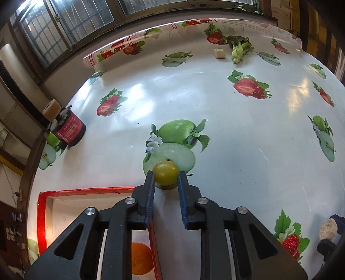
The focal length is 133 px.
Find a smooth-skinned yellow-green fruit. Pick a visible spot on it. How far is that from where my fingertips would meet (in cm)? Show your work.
Where the fingertips would meet: pixel (165, 175), depth ~ 13.1 cm
Smooth-skinned yellow-green fruit: pixel (165, 172), depth ~ 12.4 cm
Ahead = object depth - fingertip depth = 12.4 - 13.1 = -0.7 cm
Right of the fingertips ~ 0.0 cm
Down from the fingertips ~ -0.5 cm
Total distance = sqrt(ahead**2 + right**2 + down**2) = sqrt((-0.7)**2 + 0.0**2 + (-0.5)**2) = 0.9 cm
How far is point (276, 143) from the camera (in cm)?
12.2
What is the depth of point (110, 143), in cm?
18.7
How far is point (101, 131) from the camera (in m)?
0.209
